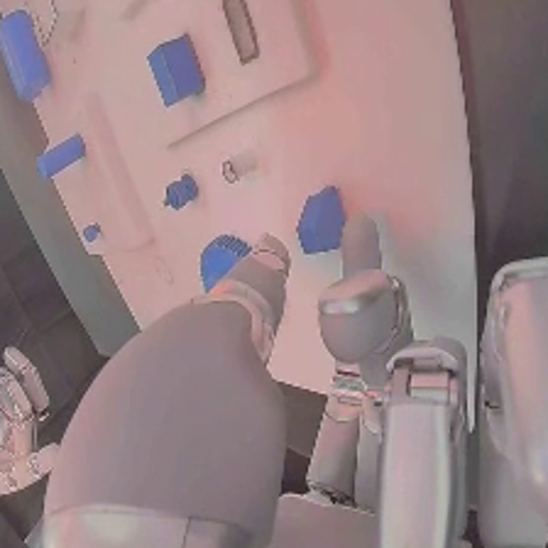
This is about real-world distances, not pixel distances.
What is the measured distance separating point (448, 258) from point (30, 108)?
0.445 m

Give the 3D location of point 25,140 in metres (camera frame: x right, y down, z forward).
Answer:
(-0.346, -0.155, 0.380)

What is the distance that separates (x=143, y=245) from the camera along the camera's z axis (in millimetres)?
260

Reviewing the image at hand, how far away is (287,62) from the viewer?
0.117 m

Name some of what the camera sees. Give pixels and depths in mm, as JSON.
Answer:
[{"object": "blue peg", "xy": [321, 218], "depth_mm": 129}]

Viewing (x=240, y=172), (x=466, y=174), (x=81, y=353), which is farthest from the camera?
(x=81, y=353)

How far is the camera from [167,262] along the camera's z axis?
26.3 cm

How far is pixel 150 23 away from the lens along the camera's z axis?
156mm

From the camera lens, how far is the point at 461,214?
0.110m

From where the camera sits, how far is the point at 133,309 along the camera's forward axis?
368 millimetres

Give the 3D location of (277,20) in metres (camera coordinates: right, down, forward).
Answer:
(0.000, -0.076, 0.111)

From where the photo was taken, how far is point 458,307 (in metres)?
0.127

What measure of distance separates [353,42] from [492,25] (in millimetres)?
48

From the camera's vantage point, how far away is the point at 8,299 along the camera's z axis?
84.8 centimetres

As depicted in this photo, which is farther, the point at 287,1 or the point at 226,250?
the point at 226,250

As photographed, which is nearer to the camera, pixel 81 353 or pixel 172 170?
pixel 172 170

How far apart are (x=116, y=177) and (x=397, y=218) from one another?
0.203m
